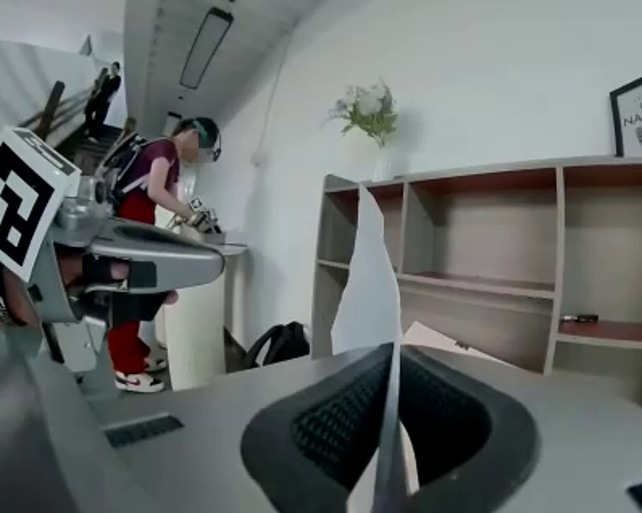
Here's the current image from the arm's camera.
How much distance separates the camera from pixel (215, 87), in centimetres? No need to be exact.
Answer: 280
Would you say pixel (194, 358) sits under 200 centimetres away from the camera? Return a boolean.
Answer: True
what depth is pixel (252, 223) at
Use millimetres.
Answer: 1620
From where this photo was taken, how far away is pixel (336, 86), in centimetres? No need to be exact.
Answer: 101
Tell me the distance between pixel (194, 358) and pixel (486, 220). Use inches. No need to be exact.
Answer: 54
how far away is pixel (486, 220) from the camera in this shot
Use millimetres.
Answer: 474
